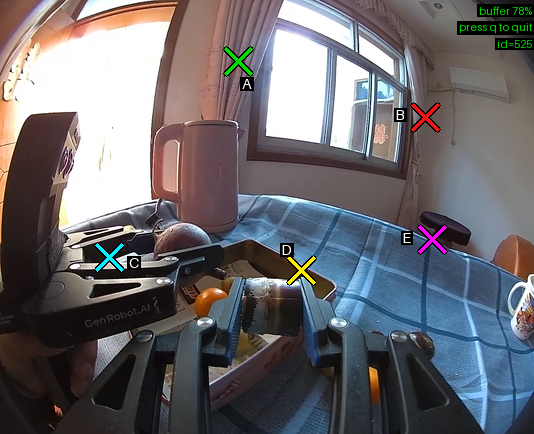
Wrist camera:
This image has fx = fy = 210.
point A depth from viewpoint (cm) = 76.4
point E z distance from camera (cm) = 154.5
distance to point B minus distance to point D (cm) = 137.0
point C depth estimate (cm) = 12.4
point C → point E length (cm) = 223.3
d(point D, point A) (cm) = 106.0
